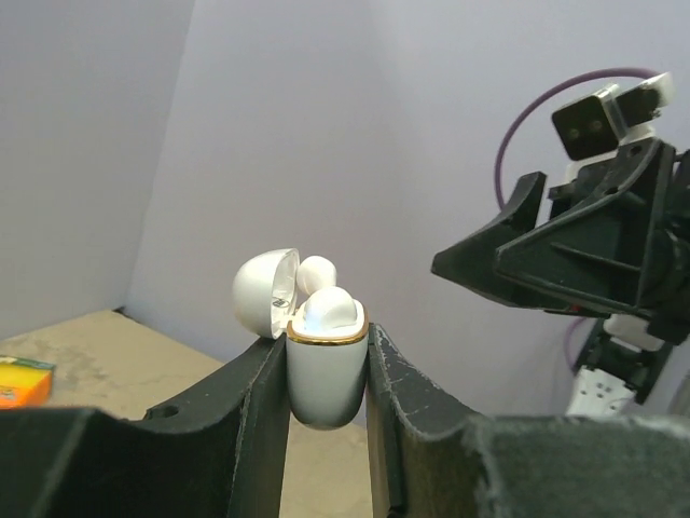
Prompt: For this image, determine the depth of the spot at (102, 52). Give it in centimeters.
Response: about 62.7 centimeters

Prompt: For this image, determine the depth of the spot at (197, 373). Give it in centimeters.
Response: about 73.8 centimeters

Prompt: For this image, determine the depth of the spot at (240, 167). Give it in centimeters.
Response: about 78.8 centimeters

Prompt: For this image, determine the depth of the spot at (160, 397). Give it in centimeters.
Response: about 64.2 centimeters

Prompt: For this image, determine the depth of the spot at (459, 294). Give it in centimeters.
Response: about 72.1 centimeters

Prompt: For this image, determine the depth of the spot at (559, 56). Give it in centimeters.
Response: about 62.6 centimeters

